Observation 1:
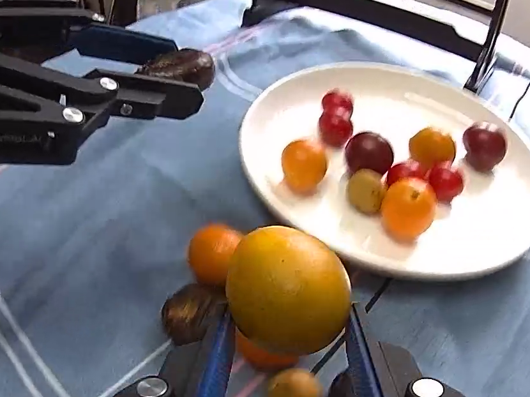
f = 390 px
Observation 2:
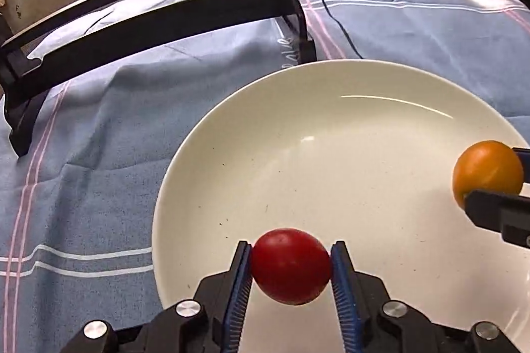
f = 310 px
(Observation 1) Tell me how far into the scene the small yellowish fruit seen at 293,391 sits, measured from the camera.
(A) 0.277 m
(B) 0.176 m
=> B
